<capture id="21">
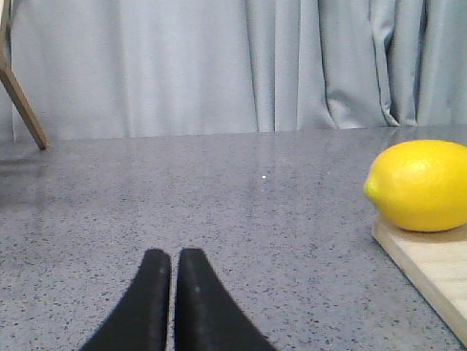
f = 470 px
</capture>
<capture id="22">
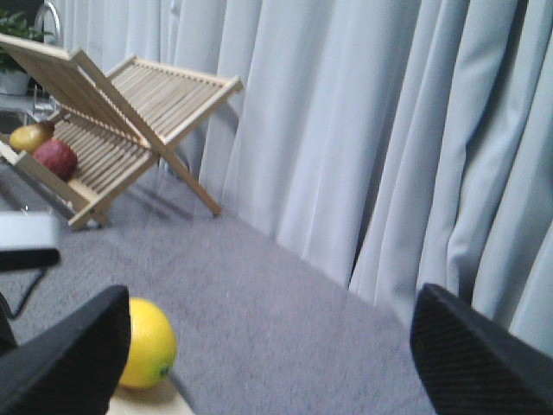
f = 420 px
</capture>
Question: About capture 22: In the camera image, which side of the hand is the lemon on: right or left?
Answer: left

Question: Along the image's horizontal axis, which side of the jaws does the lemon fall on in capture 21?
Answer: right

